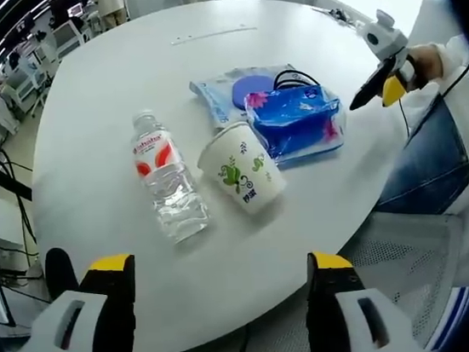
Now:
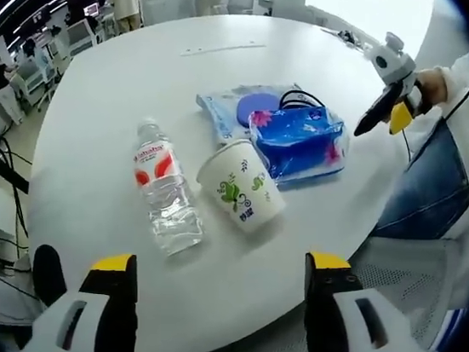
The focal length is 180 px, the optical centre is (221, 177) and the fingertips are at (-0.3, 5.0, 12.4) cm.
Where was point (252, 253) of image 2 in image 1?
[257, 234]
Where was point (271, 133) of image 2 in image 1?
[268, 114]
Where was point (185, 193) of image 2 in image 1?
[187, 180]
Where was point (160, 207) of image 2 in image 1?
[163, 196]
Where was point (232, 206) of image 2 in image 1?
[235, 188]
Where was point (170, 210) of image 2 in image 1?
[174, 198]
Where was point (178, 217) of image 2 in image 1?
[182, 204]
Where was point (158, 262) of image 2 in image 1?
[166, 250]
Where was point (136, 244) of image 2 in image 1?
[142, 236]
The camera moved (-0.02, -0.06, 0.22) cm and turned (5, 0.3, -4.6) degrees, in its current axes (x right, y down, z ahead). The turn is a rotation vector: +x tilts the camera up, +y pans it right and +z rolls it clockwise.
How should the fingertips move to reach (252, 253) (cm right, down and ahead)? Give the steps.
Match in image 1: (257, 234)
Lens distortion: small
Corrected for the turn = (257, 234) rotated by (-5, -0.3, 4.6) degrees = (252, 255)
Disparity in y = 255 - 253 = 2 px, too small to triangulate
Depth ≈ 19.2 cm
Right of the camera ≈ 3.6 cm
Down from the camera ≈ 8.8 cm
From the fingertips = (right, down, depth) - fingertips = (3.6, 8.8, 19.2) - (-0.3, 5.0, 12.4) = (3.9, 3.8, 6.8) cm
Between the fingers? no
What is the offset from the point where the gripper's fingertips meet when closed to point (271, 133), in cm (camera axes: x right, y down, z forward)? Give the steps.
Match in image 1: (268, 114)
Lens distortion: small
Corrected for the turn = (268, 114) rotated by (-5, -0.3, 4.6) degrees = (270, 135)
Disparity in y = 135 - 133 = 2 px, too small to triangulate
Depth ≈ 23.4 cm
Right of the camera ≈ 6.9 cm
Down from the camera ≈ -5.9 cm
From the fingertips = (right, down, depth) - fingertips = (6.9, -5.9, 23.4) - (-0.3, 5.0, 12.4) = (7.2, -10.9, 11.0) cm
Between the fingers? no
